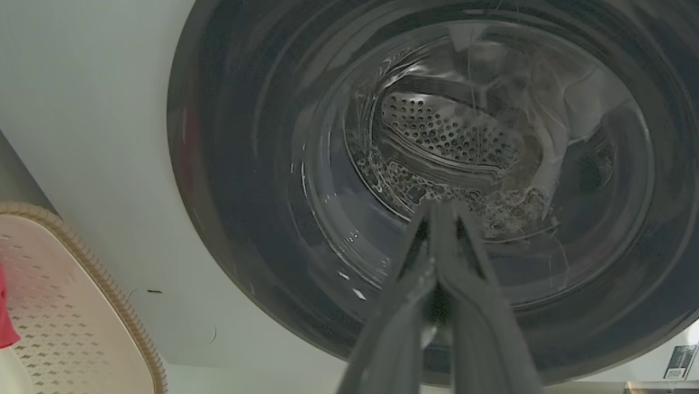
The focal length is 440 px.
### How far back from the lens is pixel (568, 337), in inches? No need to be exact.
I'd estimate 16in.

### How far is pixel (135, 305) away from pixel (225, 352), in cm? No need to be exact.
About 12cm apart.

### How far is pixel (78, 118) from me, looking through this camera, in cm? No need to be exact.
Maybe 43cm.

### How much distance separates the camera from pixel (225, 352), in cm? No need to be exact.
59cm, roughly.

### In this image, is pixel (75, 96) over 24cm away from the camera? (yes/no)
Yes.

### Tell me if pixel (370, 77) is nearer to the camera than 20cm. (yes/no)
No.

